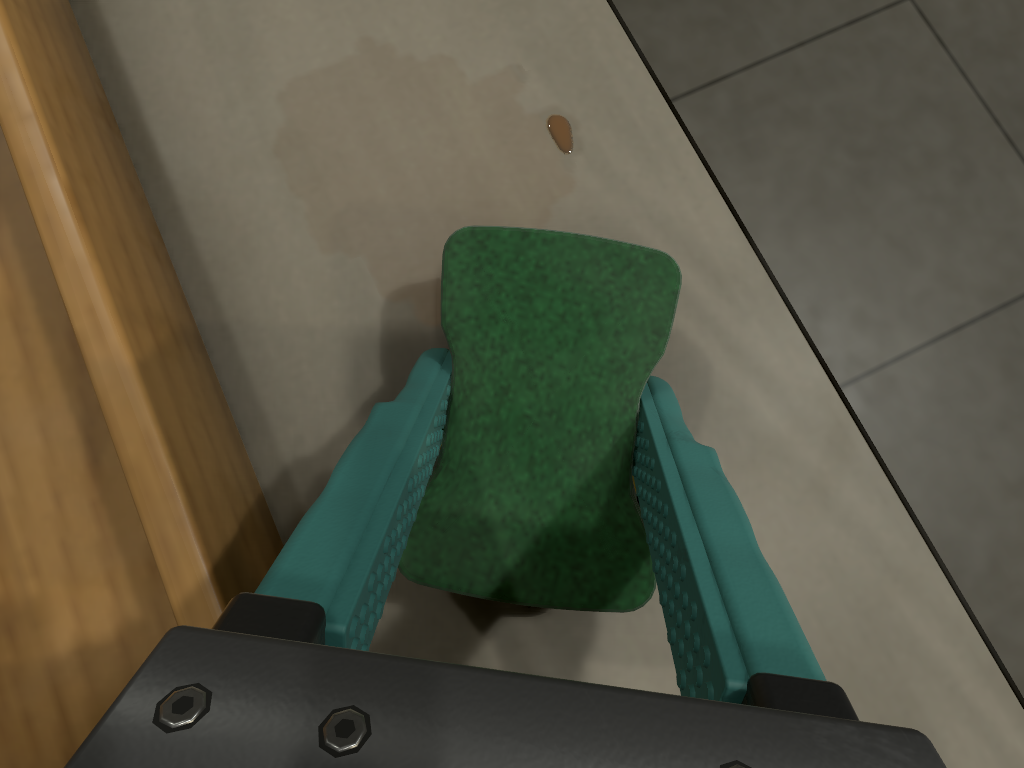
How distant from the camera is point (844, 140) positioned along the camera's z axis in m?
1.039

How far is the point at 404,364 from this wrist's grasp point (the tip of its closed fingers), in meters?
0.045

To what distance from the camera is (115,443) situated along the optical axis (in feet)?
0.421

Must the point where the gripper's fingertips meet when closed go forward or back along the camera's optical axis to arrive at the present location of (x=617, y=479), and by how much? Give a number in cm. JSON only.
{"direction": "back", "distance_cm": 2.7}

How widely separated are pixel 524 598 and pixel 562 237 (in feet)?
0.304

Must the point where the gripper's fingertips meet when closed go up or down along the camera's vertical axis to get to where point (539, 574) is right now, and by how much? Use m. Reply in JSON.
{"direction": "down", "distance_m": 0.045}

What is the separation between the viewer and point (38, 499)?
16.0cm

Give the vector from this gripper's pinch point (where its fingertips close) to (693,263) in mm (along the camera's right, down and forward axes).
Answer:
(50, -41, 17)

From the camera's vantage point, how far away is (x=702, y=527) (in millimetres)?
102

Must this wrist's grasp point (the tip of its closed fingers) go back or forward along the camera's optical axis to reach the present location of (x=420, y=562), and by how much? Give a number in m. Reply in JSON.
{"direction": "back", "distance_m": 0.032}

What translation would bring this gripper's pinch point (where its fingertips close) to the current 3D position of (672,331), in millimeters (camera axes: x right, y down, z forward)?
(42, -18, 13)

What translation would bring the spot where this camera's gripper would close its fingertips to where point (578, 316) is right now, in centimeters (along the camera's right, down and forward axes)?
(0.8, -1.9, -2.0)

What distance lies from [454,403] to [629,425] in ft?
0.148

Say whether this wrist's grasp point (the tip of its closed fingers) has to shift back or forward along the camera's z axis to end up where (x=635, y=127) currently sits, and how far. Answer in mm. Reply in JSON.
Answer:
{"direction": "forward", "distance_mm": 26}

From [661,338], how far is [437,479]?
2.69 inches

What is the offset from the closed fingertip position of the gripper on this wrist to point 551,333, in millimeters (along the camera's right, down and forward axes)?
(1, -14, -21)

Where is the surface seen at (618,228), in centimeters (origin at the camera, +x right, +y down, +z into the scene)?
(3.5, -5.1, 18.7)

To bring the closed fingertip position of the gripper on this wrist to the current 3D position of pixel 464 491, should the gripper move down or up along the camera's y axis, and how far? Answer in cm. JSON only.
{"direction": "down", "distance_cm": 2.5}

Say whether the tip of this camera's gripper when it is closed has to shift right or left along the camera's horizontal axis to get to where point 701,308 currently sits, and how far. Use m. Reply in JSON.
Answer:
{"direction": "right", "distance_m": 0.052}

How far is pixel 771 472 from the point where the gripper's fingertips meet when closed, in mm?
75
